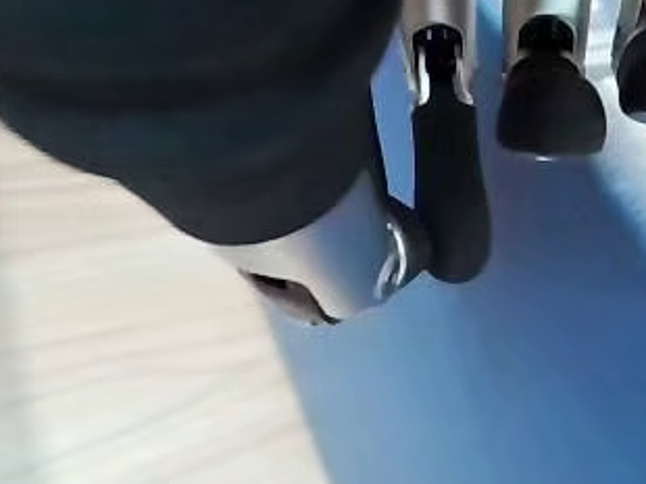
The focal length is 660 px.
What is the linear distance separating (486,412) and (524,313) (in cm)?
4.2

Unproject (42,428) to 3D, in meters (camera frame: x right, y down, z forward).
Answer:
(-0.132, 0.089, 0.334)

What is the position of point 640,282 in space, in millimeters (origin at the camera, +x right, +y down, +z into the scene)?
(58, 8, 115)

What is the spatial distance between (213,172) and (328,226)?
2.3cm

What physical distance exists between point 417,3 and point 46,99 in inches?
3.50

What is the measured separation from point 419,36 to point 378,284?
6.0 centimetres

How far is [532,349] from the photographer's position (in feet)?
0.514

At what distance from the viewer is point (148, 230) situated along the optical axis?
38.1 centimetres

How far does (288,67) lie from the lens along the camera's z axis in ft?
0.211

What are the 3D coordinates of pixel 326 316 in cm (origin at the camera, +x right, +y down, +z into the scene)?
(0.1, 1.3, 11.5)

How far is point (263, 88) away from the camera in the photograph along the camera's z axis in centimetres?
6.5

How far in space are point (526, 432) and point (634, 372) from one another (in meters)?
0.051

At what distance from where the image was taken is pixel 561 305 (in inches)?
5.52

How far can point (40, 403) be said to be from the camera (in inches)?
13.34

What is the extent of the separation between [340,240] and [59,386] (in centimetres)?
29.0

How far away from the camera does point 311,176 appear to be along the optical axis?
79 mm

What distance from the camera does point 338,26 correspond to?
64mm

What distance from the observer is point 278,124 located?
0.067m
